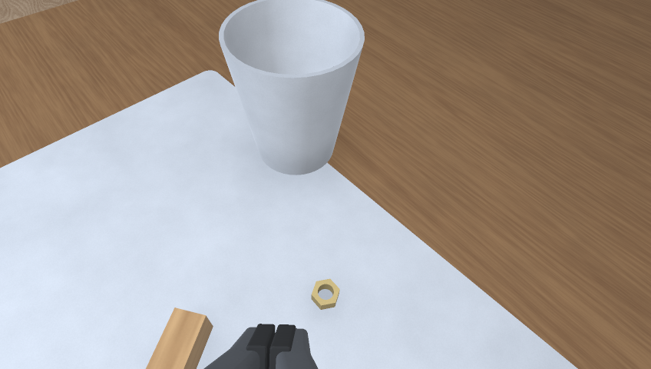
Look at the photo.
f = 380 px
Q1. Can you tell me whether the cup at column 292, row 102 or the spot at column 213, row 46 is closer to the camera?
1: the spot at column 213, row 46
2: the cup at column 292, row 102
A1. 2: the cup at column 292, row 102

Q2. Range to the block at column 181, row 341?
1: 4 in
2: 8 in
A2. 2: 8 in

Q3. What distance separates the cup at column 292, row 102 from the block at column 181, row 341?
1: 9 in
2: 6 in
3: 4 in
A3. 2: 6 in

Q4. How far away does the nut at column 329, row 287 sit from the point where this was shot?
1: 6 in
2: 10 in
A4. 2: 10 in

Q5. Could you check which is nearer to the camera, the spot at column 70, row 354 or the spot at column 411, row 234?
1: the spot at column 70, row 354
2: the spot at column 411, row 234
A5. 1: the spot at column 70, row 354

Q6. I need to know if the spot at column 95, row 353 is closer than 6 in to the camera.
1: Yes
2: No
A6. 2: No

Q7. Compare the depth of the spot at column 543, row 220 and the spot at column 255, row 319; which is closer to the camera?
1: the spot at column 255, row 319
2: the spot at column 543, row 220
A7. 1: the spot at column 255, row 319

